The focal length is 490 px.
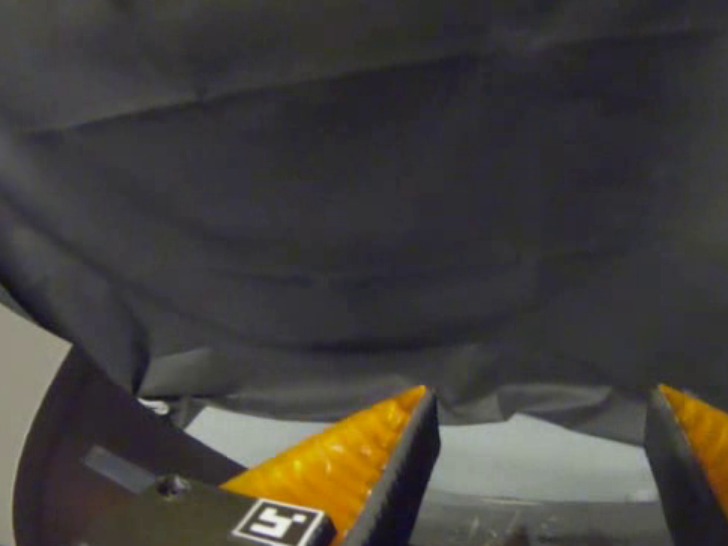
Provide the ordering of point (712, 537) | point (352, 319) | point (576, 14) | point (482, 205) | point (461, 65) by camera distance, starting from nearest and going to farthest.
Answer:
point (712, 537), point (576, 14), point (461, 65), point (482, 205), point (352, 319)

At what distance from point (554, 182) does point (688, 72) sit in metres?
0.195

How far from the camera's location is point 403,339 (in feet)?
2.826

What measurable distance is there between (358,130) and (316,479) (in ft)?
1.408

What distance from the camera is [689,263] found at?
1.634ft

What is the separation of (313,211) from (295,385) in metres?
0.678

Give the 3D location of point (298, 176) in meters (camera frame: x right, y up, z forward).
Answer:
(-0.081, 0.123, 0.556)

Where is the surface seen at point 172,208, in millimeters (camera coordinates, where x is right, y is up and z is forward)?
(-297, 93, 679)

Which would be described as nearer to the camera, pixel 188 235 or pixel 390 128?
pixel 390 128

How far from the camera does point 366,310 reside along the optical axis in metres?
0.788

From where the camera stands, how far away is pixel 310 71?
1.418 feet

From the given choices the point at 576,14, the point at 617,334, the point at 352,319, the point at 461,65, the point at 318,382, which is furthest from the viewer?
the point at 318,382

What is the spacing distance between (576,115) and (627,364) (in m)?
0.543

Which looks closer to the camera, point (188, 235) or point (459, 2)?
point (459, 2)

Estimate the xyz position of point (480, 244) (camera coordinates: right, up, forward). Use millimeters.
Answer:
(143, 40, 583)

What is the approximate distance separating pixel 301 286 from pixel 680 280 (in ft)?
1.823

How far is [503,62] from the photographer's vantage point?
373mm

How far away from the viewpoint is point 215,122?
1.699 ft

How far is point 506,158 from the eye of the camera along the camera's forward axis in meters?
0.462

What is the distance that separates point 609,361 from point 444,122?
0.566 meters

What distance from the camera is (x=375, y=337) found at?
34.23 inches

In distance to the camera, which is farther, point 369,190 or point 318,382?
point 318,382

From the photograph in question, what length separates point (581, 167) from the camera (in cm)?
44.6
